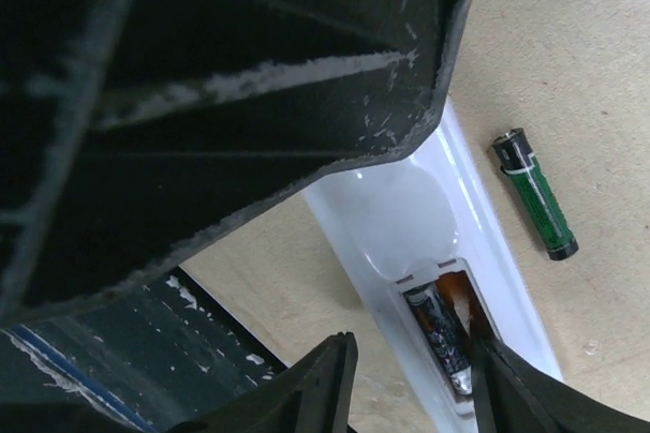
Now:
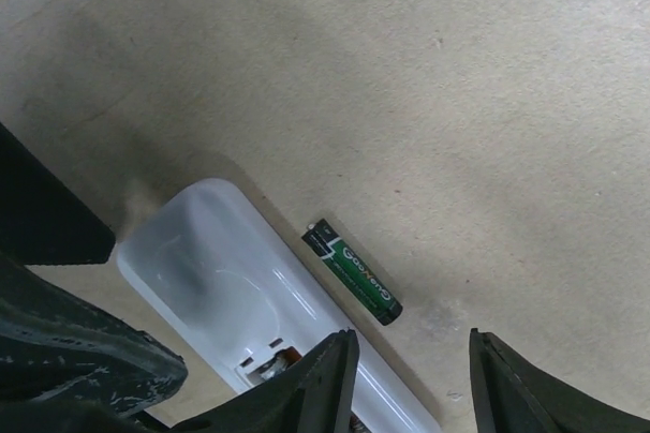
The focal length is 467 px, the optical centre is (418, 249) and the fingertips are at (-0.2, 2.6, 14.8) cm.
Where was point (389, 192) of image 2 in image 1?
[595, 112]
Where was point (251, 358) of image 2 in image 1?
[412, 276]
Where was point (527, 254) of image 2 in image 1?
out of view
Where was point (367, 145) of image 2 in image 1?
[587, 52]
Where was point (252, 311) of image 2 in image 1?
[429, 221]
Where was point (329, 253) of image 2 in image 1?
[528, 166]
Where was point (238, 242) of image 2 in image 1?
[434, 138]
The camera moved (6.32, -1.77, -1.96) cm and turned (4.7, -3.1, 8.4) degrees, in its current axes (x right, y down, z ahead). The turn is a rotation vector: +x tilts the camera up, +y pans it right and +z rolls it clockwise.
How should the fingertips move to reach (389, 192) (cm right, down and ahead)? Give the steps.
In image 1: (595, 112)
Lens distortion: small
With the camera's turn undone = (595, 112) rotated by (-4.7, 3.1, -8.4) degrees = (601, 124)
Parallax in x = 601 - 389 = 212 px
Pixels from centre = 601 - 418 = 183 px
Depth = (focal length * move right - pixels from centre * move ahead) / parallax = (467 * 6.32 - 183 * (-1.96)) / 212 = (2951.44 - (-358.68)) / 212 = 3310.12 / 212 = 15.6 cm
Right of the camera = (x - centre x) * depth / focal length = (389 - 418) * 15.6 / 467 = -1.0 cm
Down from the camera = (y - centre y) * depth / focal length = (192 - 249) * 15.6 / 467 = -1.9 cm
Offset = (right, down, depth) - fingertips = (-1.0, -1.9, 15.6) - (-0.2, 2.6, 14.8) = (-0.8, -4.5, 0.8) cm
Between the fingers? no
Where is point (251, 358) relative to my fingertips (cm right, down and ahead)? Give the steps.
In image 1: (412, 276)
Lens distortion: small
With the camera's turn undone = (412, 276) rotated by (-4.7, 3.1, -8.4) degrees = (444, 313)
Parallax in x = 444 - 251 = 193 px
Pixels from centre = 444 - 418 = 26 px
Depth = (focal length * move right - pixels from centre * move ahead) / parallax = (467 * 6.32 - 26 * (-1.96)) / 193 = (2951.44 - (-50.96)) / 193 = 3002.4 / 193 = 15.6 cm
Right of the camera = (x - centre x) * depth / focal length = (251 - 418) * 15.6 / 467 = -5.6 cm
Down from the camera = (y - centre y) * depth / focal length = (358 - 249) * 15.6 / 467 = 3.6 cm
Offset = (right, down, depth) - fingertips = (-5.6, 3.6, 15.6) - (-0.2, 2.6, 14.8) = (-5.4, 1.0, 0.8) cm
Between the fingers? no
